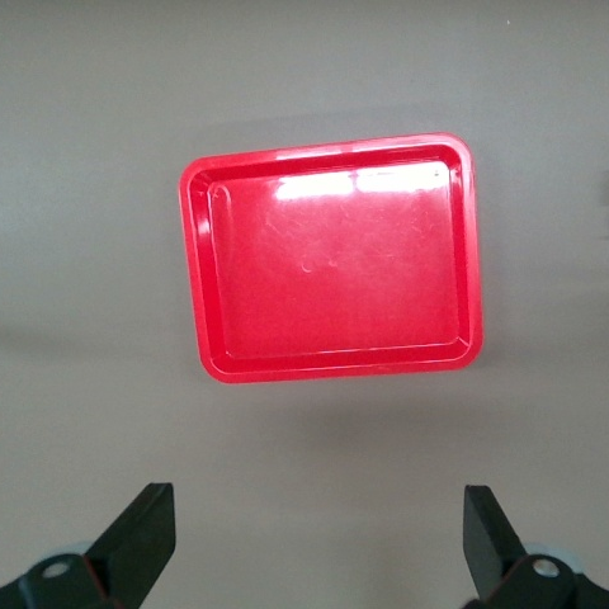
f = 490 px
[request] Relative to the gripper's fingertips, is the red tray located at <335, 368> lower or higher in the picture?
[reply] higher
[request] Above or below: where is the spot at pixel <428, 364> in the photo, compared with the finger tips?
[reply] above
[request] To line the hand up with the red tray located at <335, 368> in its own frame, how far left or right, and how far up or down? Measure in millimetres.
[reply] 9 left / 43 down
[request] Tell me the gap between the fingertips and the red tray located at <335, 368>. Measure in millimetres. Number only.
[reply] 416
